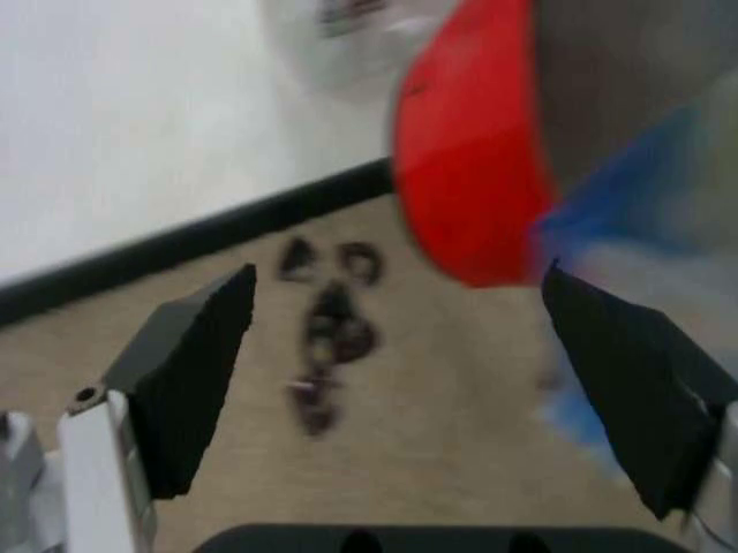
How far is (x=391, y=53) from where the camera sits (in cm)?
39.3

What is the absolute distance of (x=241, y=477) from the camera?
1.350 ft

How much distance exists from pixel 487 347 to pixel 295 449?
26.1 cm

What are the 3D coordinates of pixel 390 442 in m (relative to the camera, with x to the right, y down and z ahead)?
(0.026, 0.142, 0.441)

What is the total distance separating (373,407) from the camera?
17.87 inches

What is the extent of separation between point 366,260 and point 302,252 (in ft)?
0.292

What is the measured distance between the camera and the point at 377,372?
47.1 cm

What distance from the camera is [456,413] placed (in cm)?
46.1

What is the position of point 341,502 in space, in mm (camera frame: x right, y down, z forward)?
(-29, 184, 415)

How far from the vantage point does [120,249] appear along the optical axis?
46.3cm

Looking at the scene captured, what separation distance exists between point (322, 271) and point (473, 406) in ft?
0.775

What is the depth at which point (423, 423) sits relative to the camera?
0.453 m

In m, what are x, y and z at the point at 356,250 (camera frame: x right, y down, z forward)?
(-0.016, -0.033, 0.535)

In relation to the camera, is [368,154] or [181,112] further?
[368,154]

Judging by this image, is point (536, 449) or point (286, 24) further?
point (536, 449)

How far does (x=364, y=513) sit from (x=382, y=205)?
0.318 metres

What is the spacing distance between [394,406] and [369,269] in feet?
0.482

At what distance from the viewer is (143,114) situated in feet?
1.250

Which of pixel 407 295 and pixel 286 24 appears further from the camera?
pixel 407 295

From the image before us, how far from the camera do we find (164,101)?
381 mm

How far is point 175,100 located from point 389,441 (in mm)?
365
